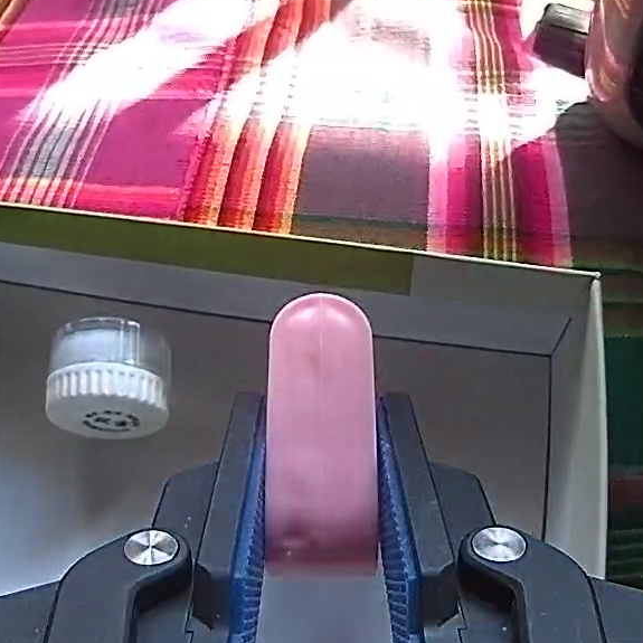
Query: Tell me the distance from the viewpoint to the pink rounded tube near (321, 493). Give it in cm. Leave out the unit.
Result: 10.2
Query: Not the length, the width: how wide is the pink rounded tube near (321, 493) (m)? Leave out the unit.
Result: 0.017
